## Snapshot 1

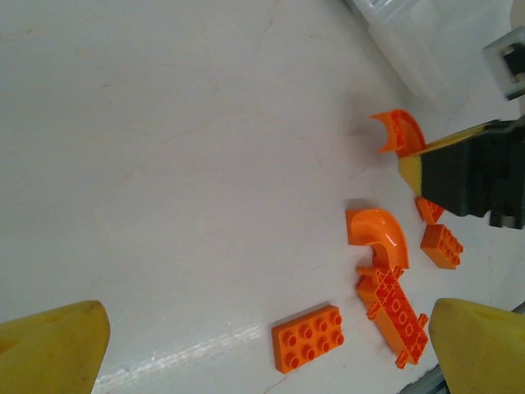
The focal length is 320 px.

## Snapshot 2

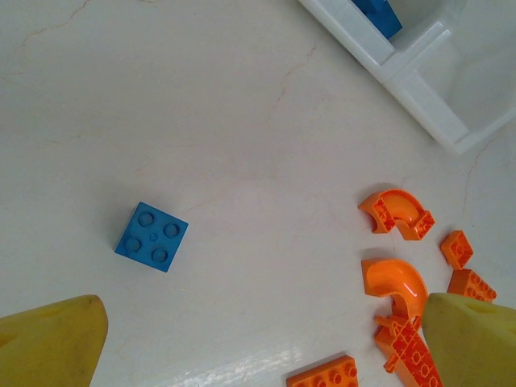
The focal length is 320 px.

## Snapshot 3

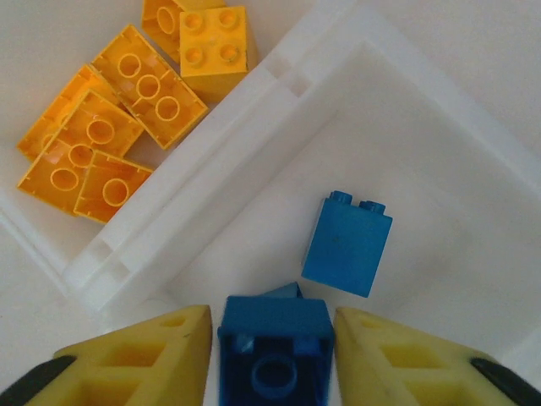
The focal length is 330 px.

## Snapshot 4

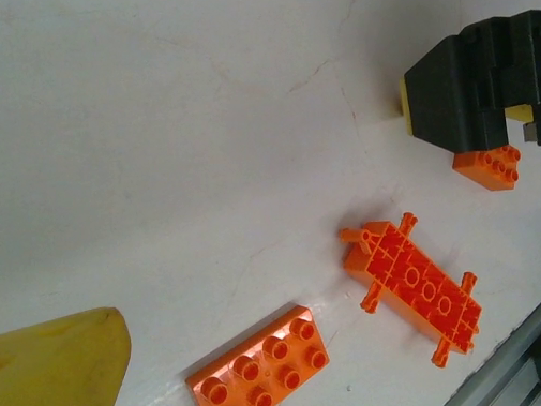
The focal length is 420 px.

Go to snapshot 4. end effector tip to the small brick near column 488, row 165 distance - 22.3 centimetres.
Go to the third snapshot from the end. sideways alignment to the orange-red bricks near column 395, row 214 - Right 13.1 centimetres.
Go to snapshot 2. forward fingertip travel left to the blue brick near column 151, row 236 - 8.3 centimetres.
